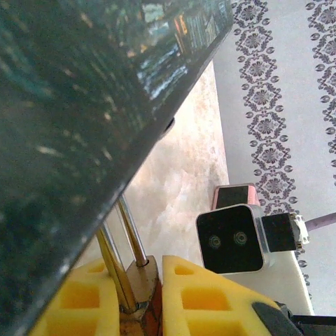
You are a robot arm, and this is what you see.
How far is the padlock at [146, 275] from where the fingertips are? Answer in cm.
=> 0.8 centimetres.
